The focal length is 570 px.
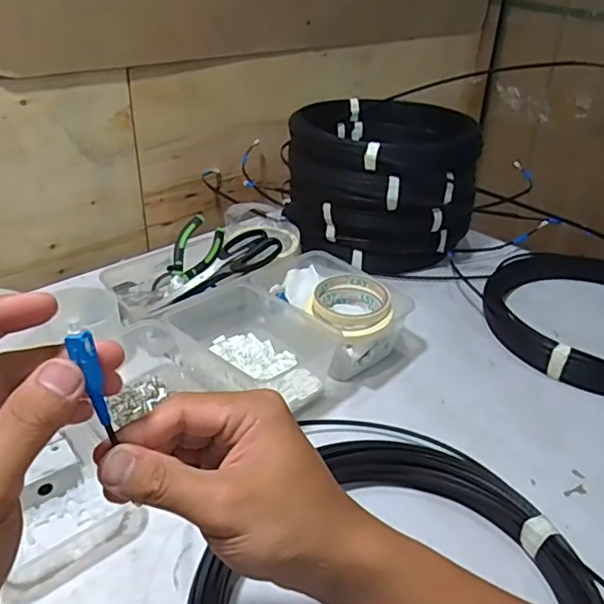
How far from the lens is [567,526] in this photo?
48.4cm

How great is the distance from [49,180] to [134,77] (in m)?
0.20

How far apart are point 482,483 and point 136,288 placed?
0.47 m

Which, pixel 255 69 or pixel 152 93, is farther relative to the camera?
pixel 255 69

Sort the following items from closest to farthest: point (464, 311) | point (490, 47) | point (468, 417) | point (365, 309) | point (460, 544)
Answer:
1. point (460, 544)
2. point (468, 417)
3. point (365, 309)
4. point (464, 311)
5. point (490, 47)

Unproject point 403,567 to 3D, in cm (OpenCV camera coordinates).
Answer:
(4.8, 12.5, 26.9)

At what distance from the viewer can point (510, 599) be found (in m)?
0.29

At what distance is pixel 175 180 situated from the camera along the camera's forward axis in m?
1.00

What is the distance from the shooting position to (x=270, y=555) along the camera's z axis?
0.825ft

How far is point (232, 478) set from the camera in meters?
0.26

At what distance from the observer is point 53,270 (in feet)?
3.00

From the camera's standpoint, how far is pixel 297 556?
10.12 inches

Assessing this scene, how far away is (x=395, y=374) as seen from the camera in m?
0.65

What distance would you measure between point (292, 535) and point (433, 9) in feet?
4.89

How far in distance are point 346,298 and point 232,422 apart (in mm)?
417

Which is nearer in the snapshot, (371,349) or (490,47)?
(371,349)

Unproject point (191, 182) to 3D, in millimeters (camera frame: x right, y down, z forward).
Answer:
(-198, -214, 1022)

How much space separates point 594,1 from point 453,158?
75.5cm

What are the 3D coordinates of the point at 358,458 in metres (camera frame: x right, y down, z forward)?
(0.050, 0.139, 0.506)

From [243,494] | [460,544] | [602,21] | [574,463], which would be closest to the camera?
[243,494]

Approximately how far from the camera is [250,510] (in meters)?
0.25

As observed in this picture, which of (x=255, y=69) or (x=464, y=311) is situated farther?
(x=255, y=69)

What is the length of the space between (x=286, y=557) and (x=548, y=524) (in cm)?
27.6
